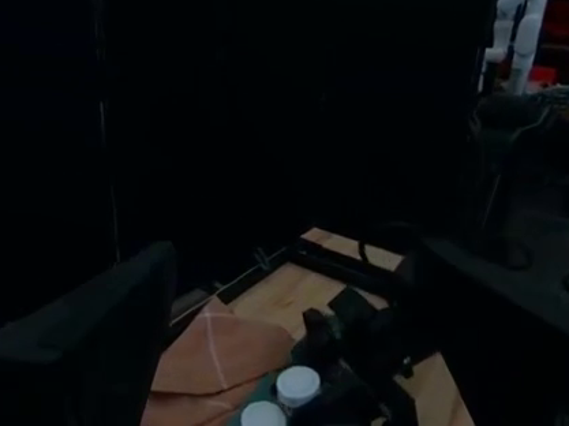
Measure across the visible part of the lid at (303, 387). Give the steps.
True size ~ 4.3 cm
Edge pixels: (277, 387), (319, 387)
Size in pixels = 319 - 277 = 42 px
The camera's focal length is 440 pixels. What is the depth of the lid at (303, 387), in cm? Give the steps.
Depth = focal length * true size / size in pixels = 440 * 4.3 / 42 = 45.0 cm
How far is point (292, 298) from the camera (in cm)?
82.6
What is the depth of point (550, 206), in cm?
309.3
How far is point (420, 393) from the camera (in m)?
0.625
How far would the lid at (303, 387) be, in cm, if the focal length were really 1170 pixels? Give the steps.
Depth = focal length * true size / size in pixels = 1170 * 4.3 / 42 = 119.8 cm
